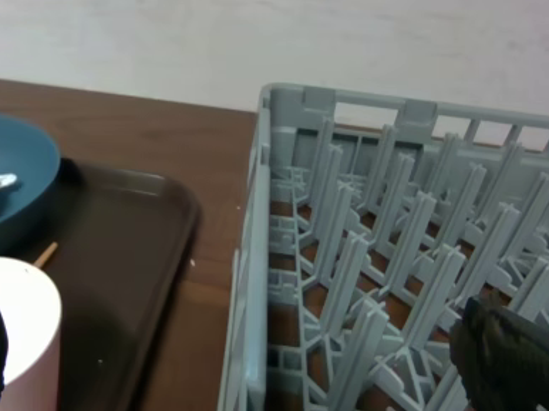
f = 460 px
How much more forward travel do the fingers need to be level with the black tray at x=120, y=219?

26.7 cm

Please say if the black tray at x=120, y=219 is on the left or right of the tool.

Left

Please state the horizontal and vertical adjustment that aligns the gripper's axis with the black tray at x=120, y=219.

8.8 cm to the left; 12.8 cm down

